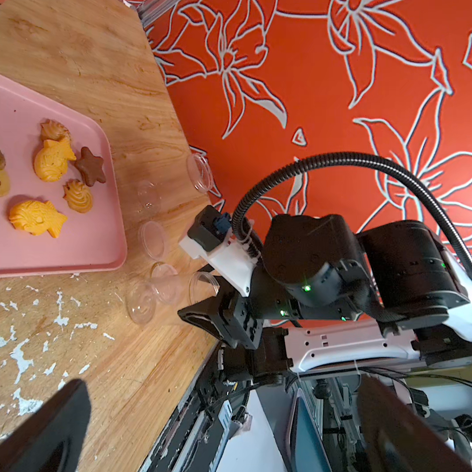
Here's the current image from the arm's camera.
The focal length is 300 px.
Which sideways direction, as seen in the image, moves the gripper toward the orange fish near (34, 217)?

left

In image terms, is the needed movement of the brown star to the left or to the right to align it with the gripper?

right

